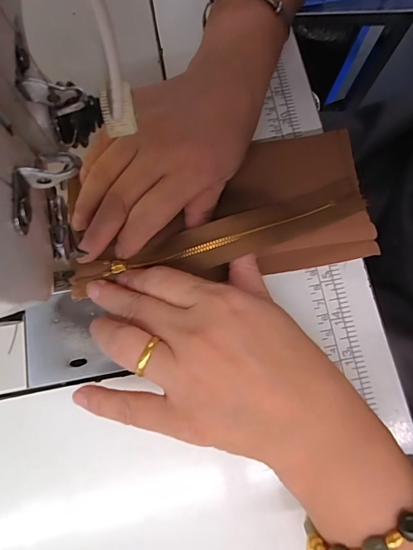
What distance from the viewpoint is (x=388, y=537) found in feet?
0.57

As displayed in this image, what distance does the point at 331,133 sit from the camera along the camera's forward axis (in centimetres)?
26.7

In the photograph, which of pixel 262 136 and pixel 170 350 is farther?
pixel 262 136

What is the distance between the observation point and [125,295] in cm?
22.4

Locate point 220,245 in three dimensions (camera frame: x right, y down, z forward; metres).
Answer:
(0.010, -0.020, 0.238)

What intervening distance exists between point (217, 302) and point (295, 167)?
0.428 feet

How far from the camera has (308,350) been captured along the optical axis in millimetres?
205

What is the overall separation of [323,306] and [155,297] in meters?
0.12

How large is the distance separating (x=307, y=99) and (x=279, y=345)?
199 millimetres

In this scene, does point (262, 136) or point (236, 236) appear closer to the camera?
point (236, 236)

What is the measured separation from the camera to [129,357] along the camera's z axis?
0.19 meters

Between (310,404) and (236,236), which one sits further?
(236,236)

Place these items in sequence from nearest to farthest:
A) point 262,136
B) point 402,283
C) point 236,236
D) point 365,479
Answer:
point 365,479 < point 236,236 < point 262,136 < point 402,283

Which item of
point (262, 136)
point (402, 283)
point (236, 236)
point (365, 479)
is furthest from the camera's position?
point (402, 283)

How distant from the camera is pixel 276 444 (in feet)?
0.62

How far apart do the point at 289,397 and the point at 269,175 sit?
0.15 meters

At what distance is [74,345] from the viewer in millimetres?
248

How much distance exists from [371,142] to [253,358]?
35.5 cm

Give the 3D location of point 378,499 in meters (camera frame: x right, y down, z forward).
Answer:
(0.077, 0.099, 0.178)

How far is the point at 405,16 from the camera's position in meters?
0.61

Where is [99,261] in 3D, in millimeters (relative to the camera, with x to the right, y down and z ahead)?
(-72, -11, 254)

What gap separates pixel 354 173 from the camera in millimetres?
267

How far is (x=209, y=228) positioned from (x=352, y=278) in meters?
0.10
